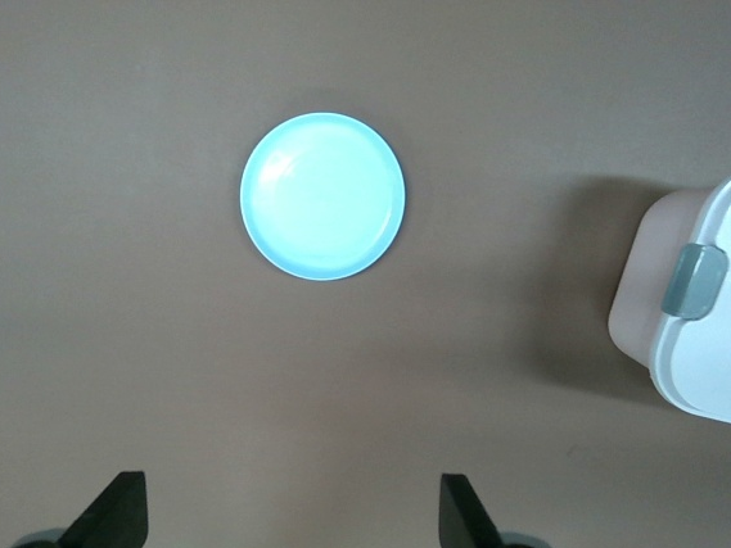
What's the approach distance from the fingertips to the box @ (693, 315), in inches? 10.9
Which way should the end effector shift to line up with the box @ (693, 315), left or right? right
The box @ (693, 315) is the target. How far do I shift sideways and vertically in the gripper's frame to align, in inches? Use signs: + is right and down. 13.2, -1.5
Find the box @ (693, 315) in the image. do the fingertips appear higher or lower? lower
